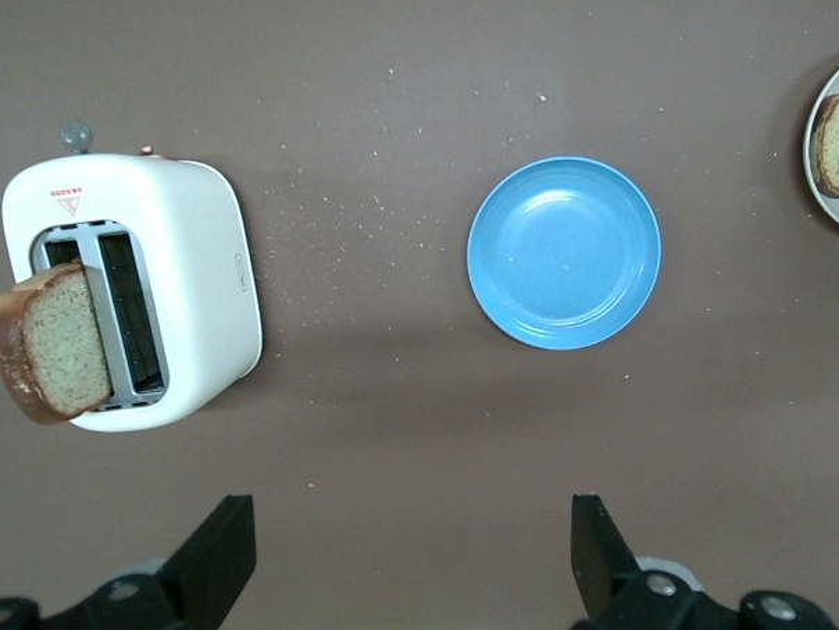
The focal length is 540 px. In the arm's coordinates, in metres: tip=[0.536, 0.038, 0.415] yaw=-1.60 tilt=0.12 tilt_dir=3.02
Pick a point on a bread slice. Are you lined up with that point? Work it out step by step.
Bread slice: pixel (53, 369)
Spot straight below the gripper: (443, 280)
Gap right in the picture: about -0.268 m
Gap up in the picture: about -0.022 m
Picture right, in the arm's axes = (cos(yaw), sin(yaw)) = (cos(-1.60), sin(-1.60)) = (-0.029, -1.000)
Picture up, in the arm's axes = (-sin(yaw), cos(yaw)) = (1.000, -0.029)
Move = gap right * picture right + gap up * picture up = -0.268 * (-0.029, -1.000) + (-0.022) * (1.000, -0.029) = (-0.014, 0.269) m
New position = tip + move = (0.536, 0.038) + (-0.014, 0.269) = (0.522, 0.307) m
Length of the move = sqrt((-0.014)^2 + 0.269^2) = 0.269 m
Lined up (within 0.02 m)? 0.269 >= 0.02, so no
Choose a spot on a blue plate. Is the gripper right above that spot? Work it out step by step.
Blue plate: pixel (563, 253)
Spot straight below the gripper: (443, 280)
Gap right in the picture: about 0.126 m
Gap up in the picture: about 0.027 m
Picture right, in the arm's axes = (cos(yaw), sin(yaw)) = (cos(-1.60), sin(-1.60)) = (-0.029, -1.000)
Picture up, in the arm's axes = (-sin(yaw), cos(yaw)) = (1.000, -0.029)
Move = gap right * picture right + gap up * picture up = 0.126 * (-0.029, -1.000) + 0.027 * (1.000, -0.029) = (0.023, -0.127) m
New position = tip + move = (0.536, 0.038) + (0.023, -0.127) = (0.559, -0.089) m
Length of the move = sqrt(0.023^2 + (-0.127)^2) = 0.129 m
Lined up (within 0.02 m)? 0.129 >= 0.02, so no
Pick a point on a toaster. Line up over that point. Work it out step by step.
Toaster: pixel (153, 225)
Spot straight below the gripper: (443, 280)
Gap right in the picture: about -0.217 m
Gap up in the picture: about 0.073 m
Picture right, in the arm's axes = (cos(yaw), sin(yaw)) = (cos(-1.60), sin(-1.60)) = (-0.029, -1.000)
Picture up, in the arm's axes = (-sin(yaw), cos(yaw)) = (1.000, -0.029)
Move = gap right * picture right + gap up * picture up = -0.217 * (-0.029, -1.000) + 0.073 * (1.000, -0.029) = (0.079, 0.215) m
New position = tip + move = (0.536, 0.038) + (0.079, 0.215) = (0.615, 0.253) m
Length of the move = sqrt(0.079^2 + 0.215^2) = 0.229 m
Lined up to begin with (within 0.02 m)? 0.229 >= 0.02, so no
